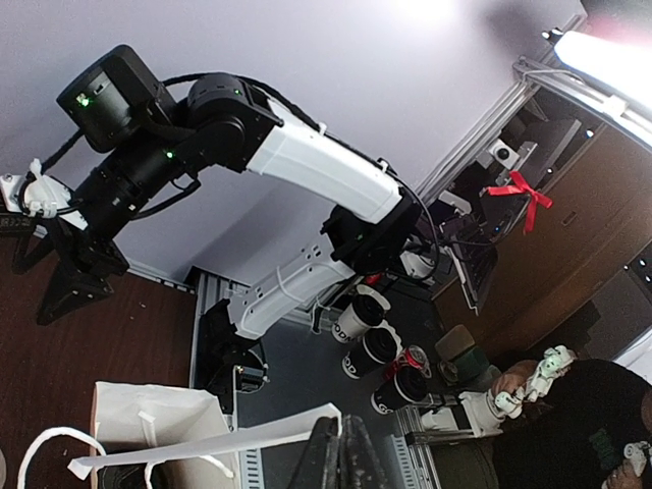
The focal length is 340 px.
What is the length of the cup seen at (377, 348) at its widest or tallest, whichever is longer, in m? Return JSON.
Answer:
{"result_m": 0.136}
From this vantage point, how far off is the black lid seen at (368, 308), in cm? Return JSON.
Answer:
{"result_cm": 80.7}
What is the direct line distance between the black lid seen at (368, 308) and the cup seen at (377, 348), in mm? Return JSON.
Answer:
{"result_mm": 112}
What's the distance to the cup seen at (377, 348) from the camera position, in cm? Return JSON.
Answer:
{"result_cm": 72.8}
